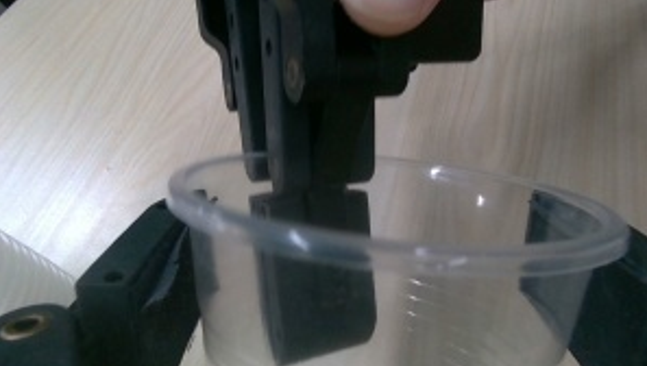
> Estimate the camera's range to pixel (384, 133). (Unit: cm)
22.0
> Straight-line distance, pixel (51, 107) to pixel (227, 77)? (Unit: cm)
27.5
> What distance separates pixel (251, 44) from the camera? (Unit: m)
0.115
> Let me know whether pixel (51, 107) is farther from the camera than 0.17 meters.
yes
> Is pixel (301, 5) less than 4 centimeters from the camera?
no
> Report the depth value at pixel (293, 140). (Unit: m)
0.097
